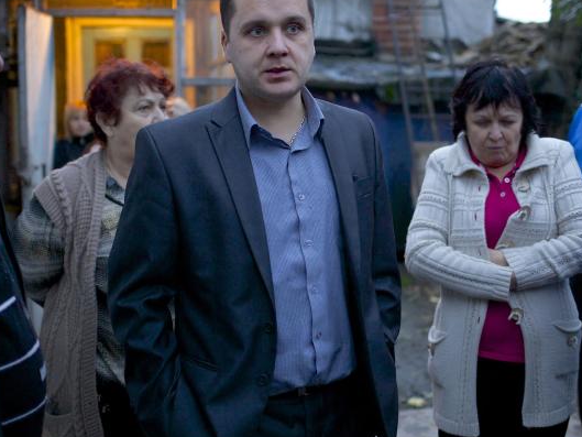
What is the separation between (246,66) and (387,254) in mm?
739

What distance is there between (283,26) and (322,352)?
92cm

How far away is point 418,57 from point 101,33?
182 inches

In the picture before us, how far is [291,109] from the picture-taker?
2.29 m

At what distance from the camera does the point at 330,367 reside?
2.18 meters

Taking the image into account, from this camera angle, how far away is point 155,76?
10.3 feet

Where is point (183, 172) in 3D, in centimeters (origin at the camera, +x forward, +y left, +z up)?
(210, 29, 13)

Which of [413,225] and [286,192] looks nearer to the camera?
[286,192]

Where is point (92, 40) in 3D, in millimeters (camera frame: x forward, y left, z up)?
(9701, 2499, 2254)

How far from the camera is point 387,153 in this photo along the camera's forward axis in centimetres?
1105

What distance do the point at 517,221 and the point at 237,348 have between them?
1.32m

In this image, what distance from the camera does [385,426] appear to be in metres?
2.21

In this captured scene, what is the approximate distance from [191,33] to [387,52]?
4995 mm

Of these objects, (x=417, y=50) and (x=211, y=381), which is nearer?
(x=211, y=381)

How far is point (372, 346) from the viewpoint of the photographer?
87.1 inches

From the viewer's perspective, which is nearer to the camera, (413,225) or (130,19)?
(413,225)

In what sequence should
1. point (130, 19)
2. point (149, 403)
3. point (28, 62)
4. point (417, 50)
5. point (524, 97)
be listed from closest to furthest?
point (149, 403) < point (524, 97) < point (28, 62) < point (130, 19) < point (417, 50)

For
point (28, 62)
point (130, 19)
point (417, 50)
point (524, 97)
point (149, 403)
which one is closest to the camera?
point (149, 403)

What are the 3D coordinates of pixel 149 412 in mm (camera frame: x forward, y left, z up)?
(2061, 373, -509)

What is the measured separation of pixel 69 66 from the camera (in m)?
9.37

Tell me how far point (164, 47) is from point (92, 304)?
780 cm

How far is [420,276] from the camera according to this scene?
302cm

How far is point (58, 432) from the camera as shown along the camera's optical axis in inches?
107
